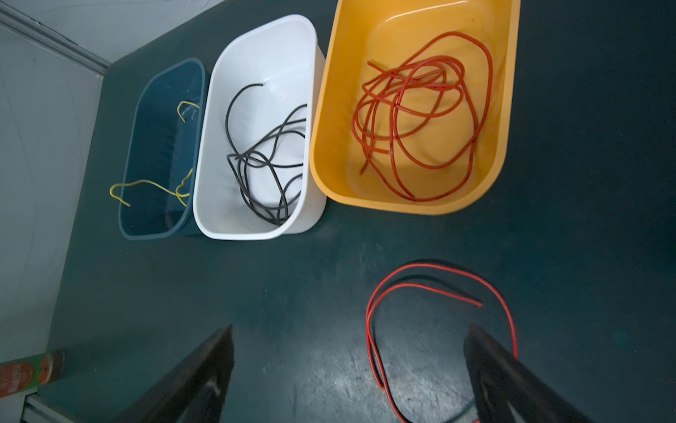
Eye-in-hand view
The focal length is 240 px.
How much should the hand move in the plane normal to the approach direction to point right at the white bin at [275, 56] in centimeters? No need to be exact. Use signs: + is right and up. (-10, +11)
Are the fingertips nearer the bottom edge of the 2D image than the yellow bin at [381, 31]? yes
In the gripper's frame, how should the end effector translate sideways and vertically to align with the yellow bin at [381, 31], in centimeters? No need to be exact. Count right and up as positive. (+4, +13)
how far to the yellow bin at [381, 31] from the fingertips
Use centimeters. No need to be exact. 32
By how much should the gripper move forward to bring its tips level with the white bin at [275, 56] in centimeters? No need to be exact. 32
